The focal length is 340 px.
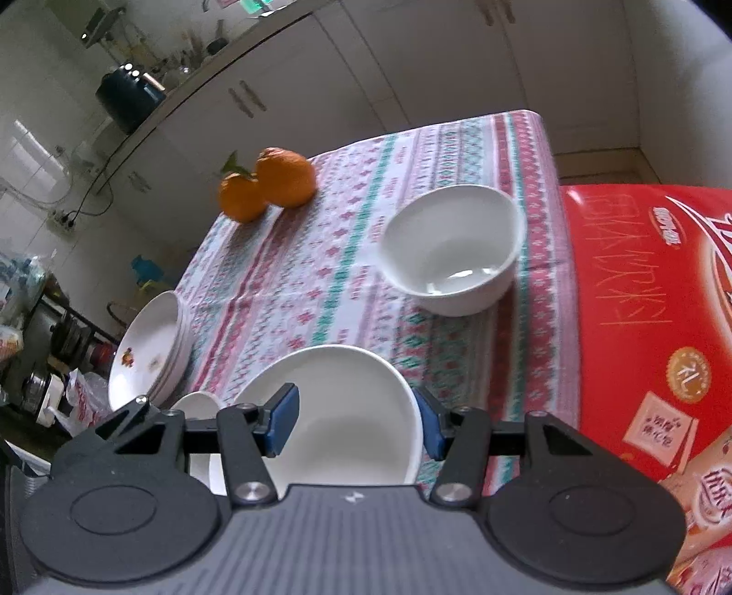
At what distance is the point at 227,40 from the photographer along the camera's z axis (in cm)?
110.4

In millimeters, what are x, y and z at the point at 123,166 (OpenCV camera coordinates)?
(-1138, -727, 1277)

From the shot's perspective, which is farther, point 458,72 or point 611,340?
point 458,72

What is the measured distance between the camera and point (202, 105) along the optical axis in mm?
973

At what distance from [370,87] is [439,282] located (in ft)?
2.868

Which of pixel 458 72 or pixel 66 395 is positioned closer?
pixel 458 72

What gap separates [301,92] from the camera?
0.905m

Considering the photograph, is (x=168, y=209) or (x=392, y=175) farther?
(x=168, y=209)

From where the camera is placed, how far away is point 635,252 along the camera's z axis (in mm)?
202

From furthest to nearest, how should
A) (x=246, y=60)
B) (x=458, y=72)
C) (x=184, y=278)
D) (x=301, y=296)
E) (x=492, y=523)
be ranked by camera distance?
(x=246, y=60), (x=458, y=72), (x=184, y=278), (x=301, y=296), (x=492, y=523)

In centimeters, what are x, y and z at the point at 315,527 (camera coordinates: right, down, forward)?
(-0.6, 3.4, 4.6)

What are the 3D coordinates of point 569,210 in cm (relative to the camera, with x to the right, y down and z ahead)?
(19.6, -9.4, 25.4)

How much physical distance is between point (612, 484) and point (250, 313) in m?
0.374

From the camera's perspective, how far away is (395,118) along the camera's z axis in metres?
0.935

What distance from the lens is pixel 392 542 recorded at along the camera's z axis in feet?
0.141

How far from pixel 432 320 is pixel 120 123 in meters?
1.591

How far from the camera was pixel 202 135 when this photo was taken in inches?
43.32

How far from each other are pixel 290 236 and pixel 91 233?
173.5 cm

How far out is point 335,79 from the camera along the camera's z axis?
85.2cm

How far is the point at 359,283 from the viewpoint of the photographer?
0.320 m

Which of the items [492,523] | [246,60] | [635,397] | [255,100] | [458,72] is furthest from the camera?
[255,100]

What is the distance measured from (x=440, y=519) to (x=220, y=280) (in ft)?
1.525

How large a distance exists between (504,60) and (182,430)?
103.4 centimetres
